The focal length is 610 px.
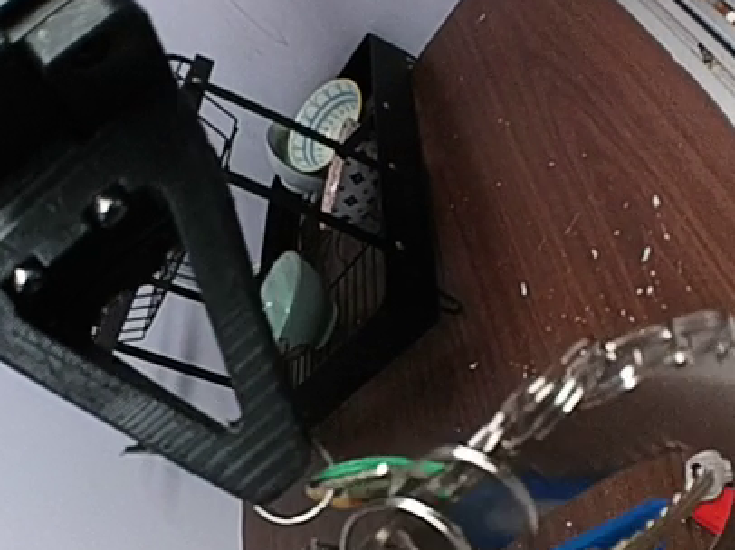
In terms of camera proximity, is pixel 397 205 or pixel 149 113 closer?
pixel 149 113

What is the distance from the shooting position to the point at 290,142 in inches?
28.44

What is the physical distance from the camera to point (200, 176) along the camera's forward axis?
10.8 centimetres

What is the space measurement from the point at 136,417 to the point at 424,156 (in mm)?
522

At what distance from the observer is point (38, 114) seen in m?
0.096

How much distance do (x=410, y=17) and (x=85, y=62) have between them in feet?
2.144

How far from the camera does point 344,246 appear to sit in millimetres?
675

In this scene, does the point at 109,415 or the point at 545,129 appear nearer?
the point at 109,415

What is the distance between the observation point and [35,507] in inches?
23.90

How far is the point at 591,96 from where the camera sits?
411 millimetres

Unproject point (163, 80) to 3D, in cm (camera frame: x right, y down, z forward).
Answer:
(-3.8, -3.7, 10.7)

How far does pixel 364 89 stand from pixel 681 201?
46.9 cm

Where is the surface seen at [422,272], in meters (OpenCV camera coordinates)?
(0.042, -0.002, 0.468)

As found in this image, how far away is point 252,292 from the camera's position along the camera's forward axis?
0.113m

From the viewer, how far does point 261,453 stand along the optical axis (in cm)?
11.0

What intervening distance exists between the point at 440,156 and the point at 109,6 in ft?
1.654

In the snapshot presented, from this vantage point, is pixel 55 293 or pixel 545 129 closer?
pixel 55 293
